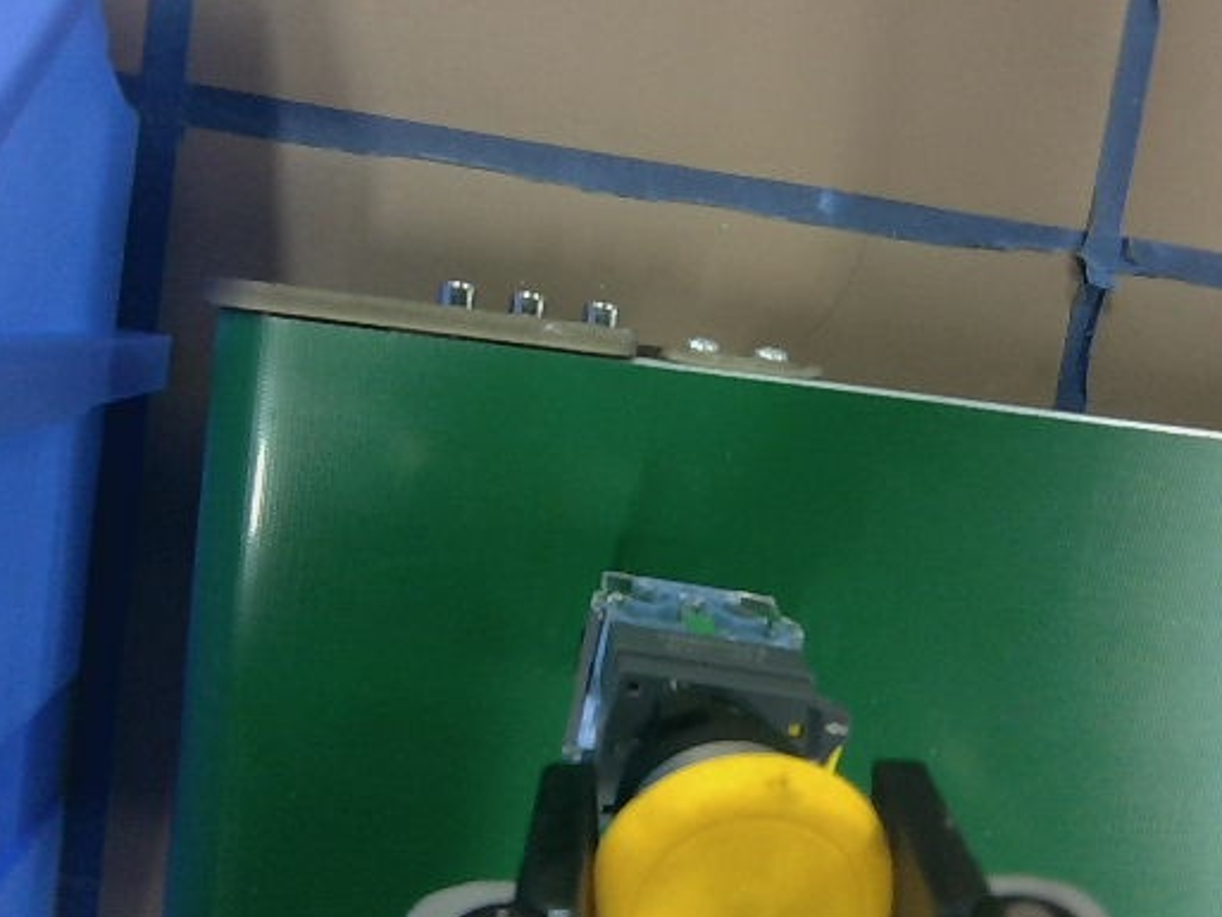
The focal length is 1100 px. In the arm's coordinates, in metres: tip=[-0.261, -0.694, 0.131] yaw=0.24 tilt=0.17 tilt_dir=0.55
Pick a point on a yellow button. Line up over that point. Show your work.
Yellow button: pixel (742, 884)
Going straight down, the gripper lands at: (730, 833)
Offset right in the picture ≈ -0.006 m
Offset up in the picture ≈ 0.008 m, after correcting for the viewing angle (in raw pixels, the point is below the landing spot)
Picture right, in the arm's axes = (cos(yaw), sin(yaw)) = (cos(0.24), sin(0.24)) = (0.971, 0.238)
Picture up, in the arm's axes = (-sin(yaw), cos(yaw)) = (-0.238, 0.971)
Move = offset right × picture right + offset up × picture up = -0.006 × (0.971, 0.238) + 0.008 × (-0.238, 0.971) = (-0.008, 0.006) m
Target = tip + move = (-0.261, -0.694) + (-0.008, 0.006) = (-0.269, -0.688) m
Distance to move = √((-0.008)² + 0.006²) = 0.010 m
Lined up to begin with (within 0.02 m)? 0.010 < 0.02, so yes
